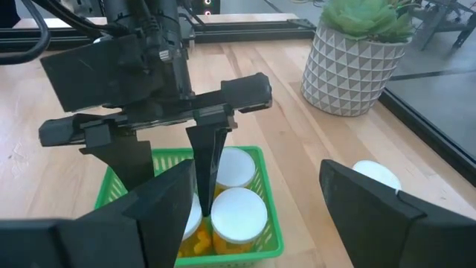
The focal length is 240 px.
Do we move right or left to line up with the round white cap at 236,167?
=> I'd say left.
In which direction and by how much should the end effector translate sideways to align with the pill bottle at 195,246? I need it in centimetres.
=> 4 centimetres left.
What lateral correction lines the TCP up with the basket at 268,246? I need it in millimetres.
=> About 15 millimetres right, I think.
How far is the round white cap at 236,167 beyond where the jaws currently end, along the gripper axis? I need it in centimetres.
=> It's 10 centimetres.
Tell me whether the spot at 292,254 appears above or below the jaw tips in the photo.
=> In the photo, the spot at 292,254 is below the jaw tips.
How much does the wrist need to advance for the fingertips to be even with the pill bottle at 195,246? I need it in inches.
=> Looks like 2 inches.
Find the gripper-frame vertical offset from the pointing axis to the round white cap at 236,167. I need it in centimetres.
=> The gripper should go 5 centimetres down.
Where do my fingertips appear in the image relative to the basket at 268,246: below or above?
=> In the image, the fingertips are above the basket at 268,246.
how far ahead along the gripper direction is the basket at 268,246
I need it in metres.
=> About 0.05 metres.
